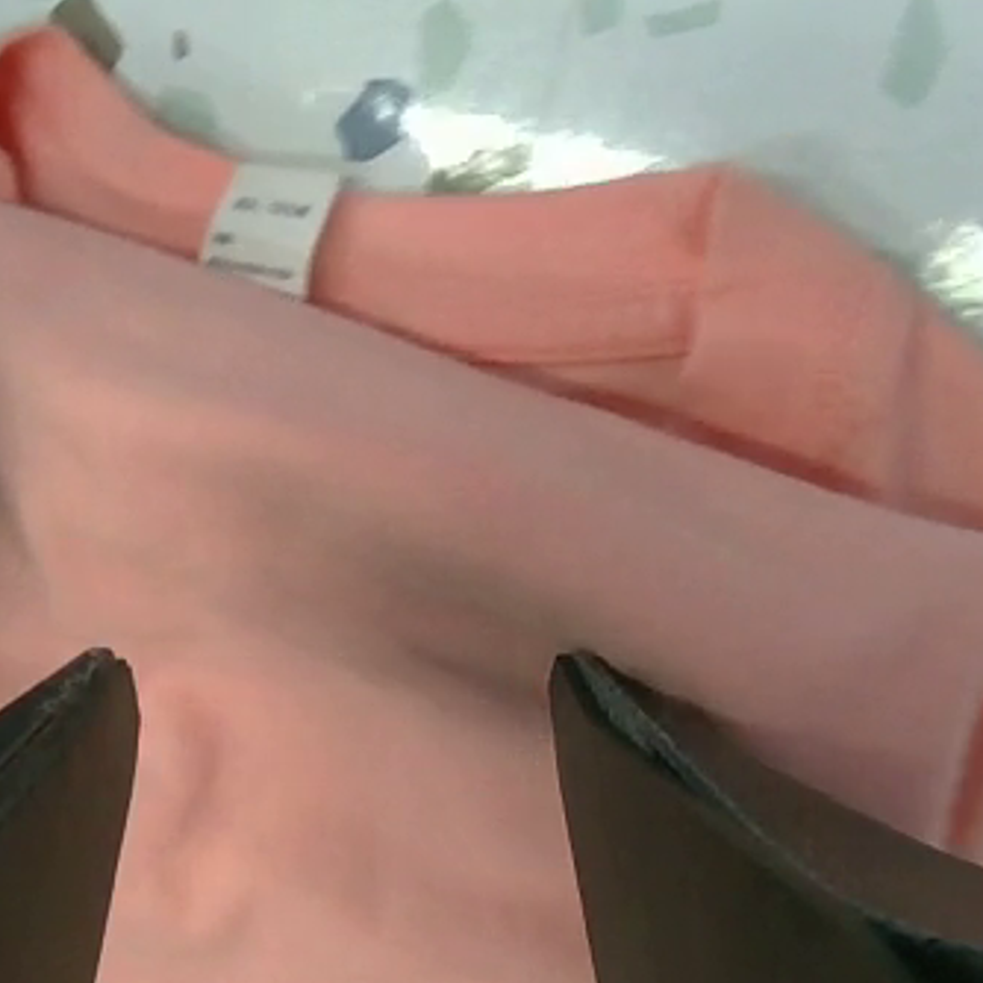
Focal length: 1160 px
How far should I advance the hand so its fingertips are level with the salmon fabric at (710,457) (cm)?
2.3 cm
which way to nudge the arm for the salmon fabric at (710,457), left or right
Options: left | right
right
